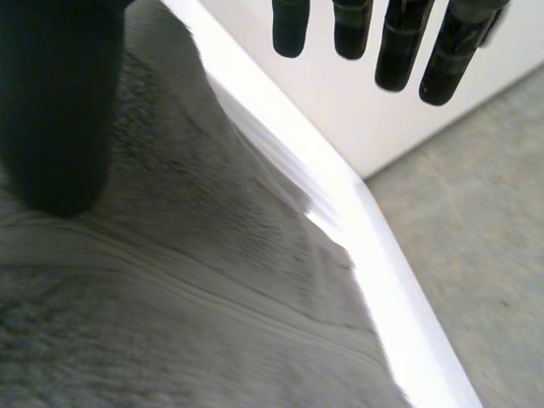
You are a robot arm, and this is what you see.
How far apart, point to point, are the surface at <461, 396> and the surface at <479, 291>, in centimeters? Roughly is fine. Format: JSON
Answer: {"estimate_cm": 18}
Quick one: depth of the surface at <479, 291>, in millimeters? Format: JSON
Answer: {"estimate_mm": 612}
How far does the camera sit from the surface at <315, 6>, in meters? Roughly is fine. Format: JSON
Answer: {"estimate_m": 0.57}
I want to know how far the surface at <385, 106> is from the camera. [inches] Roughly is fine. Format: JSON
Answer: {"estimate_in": 28}
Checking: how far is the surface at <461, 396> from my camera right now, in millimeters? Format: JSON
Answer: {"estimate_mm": 491}
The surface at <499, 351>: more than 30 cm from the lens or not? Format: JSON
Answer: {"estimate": true}
